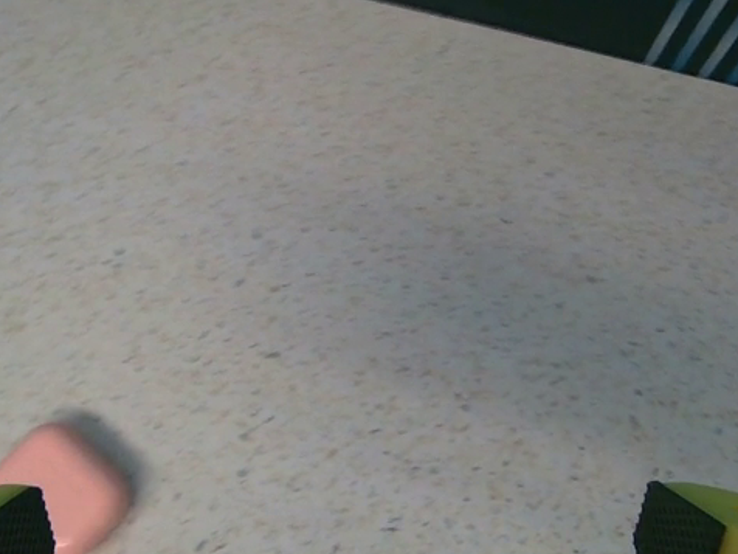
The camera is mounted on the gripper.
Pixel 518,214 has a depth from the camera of 36.5 cm.
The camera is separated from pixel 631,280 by 34.8 cm.
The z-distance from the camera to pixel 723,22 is 39.7 cm.
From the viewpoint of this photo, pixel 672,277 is 35.1 cm away.
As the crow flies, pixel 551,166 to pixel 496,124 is 4.5 cm.
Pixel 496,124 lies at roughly 39.8 cm from the camera.
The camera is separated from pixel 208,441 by 28.9 cm.
